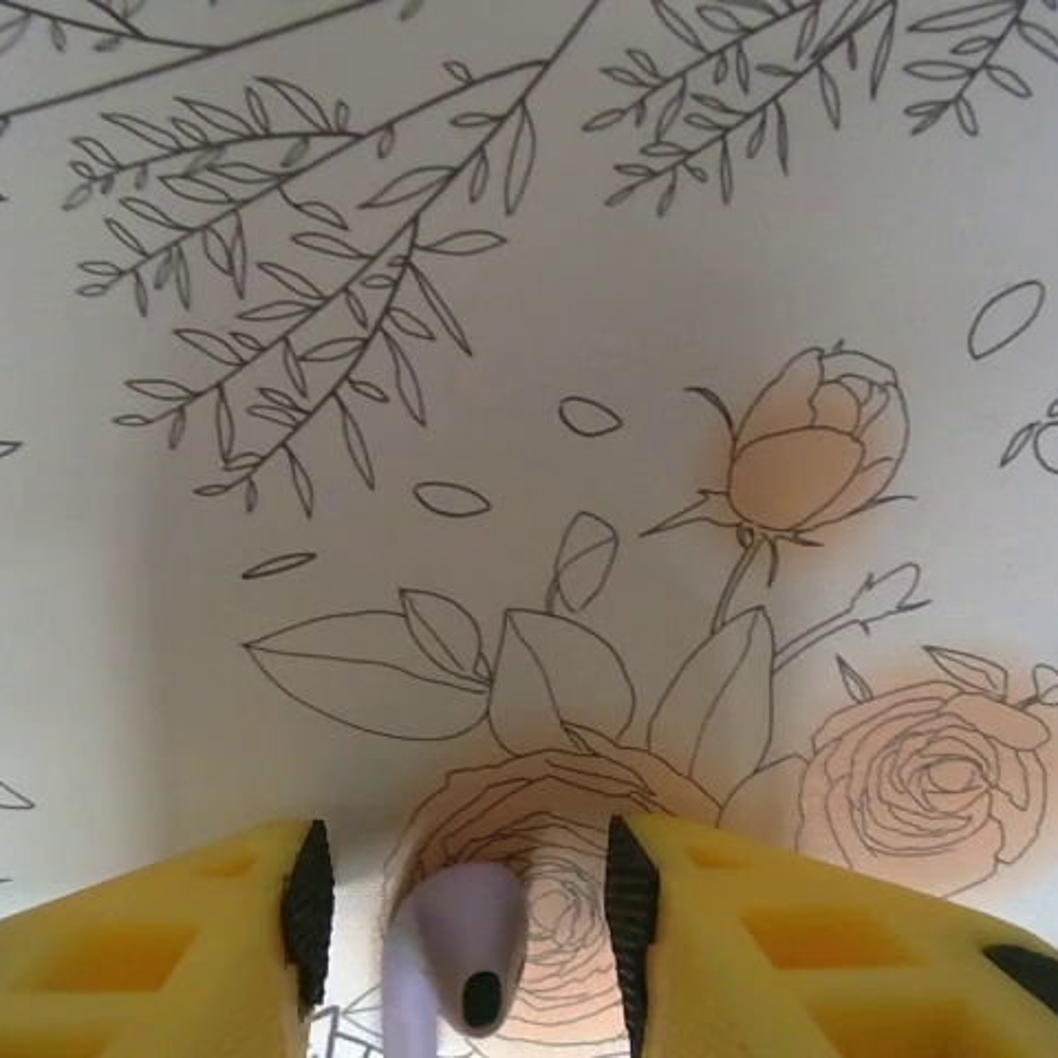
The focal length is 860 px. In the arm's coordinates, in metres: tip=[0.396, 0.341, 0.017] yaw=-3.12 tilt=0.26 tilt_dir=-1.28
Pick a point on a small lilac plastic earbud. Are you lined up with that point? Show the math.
Small lilac plastic earbud: at (457, 942)
Spot straight below the gripper: (471, 856)
Offset right in the picture ≈ -0.001 m
Offset up in the picture ≈ -0.006 m
Picture right, in the arm's axes = (cos(yaw), sin(yaw)) = (cos(-3.12), sin(-3.12)) = (-1.000, -0.022)
Picture up, in the arm's axes = (-sin(yaw), cos(yaw)) = (0.022, -1.000)
Move = offset right · picture right + offset up · picture up = -0.001 · (-1.000, -0.022) + (-0.006) · (0.022, -1.000) = (0.001, 0.006) m
Goal = tip + move = (0.396, 0.341) + (0.001, 0.006) = (0.397, 0.347) m
Length of the move = √(0.001² + 0.006²) = 0.006 m
Lined up (within 0.02 m)? 0.006 < 0.02, so yes
